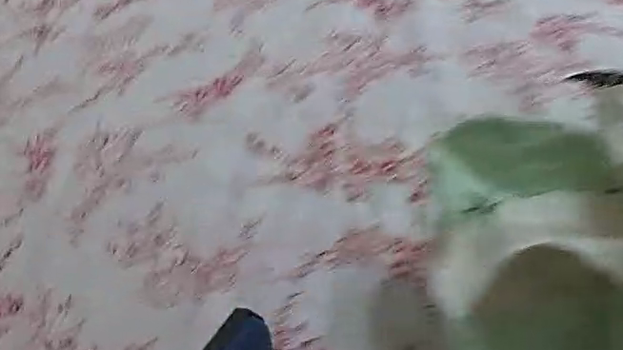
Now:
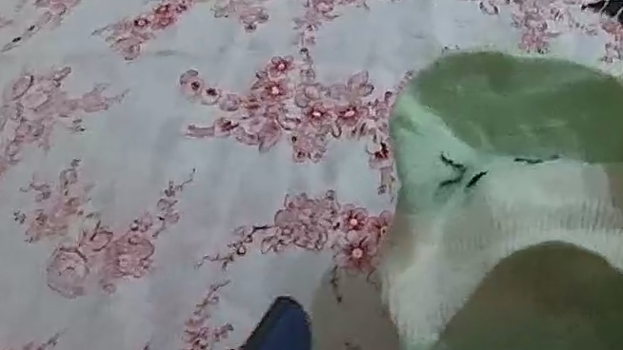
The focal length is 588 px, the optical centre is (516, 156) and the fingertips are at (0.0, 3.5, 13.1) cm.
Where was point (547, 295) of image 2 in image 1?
[542, 285]
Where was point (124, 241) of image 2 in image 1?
[211, 264]
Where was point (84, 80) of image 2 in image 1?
[155, 139]
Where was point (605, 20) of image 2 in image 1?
[587, 87]
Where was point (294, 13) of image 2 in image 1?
[335, 87]
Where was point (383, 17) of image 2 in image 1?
[408, 90]
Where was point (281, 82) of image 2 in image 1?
[330, 143]
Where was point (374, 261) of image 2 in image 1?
[417, 273]
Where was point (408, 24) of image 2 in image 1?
[429, 95]
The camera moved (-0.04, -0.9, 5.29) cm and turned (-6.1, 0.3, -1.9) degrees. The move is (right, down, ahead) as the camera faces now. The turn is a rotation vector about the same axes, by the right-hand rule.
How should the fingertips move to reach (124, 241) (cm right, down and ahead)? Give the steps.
In image 1: (211, 264)
Lens distortion: too large to triangulate
Estimated depth ~ 14.1 cm
Right of the camera ~ -11.3 cm
Down from the camera ~ 2.5 cm
From the fingertips = (right, down, depth) - fingertips = (-11.3, 2.5, 14.1) - (0.0, 3.5, 13.1) = (-11.3, -1.0, 1.0) cm
Between the fingers? no
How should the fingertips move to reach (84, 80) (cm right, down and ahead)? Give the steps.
In image 1: (155, 139)
Lens distortion: too large to triangulate
Estimated depth ~ 18.2 cm
Right of the camera ~ -16.9 cm
Down from the camera ~ -3.0 cm
From the fingertips = (right, down, depth) - fingertips = (-16.9, -3.0, 18.2) - (0.0, 3.5, 13.1) = (-16.9, -6.5, 5.1) cm
Between the fingers? no
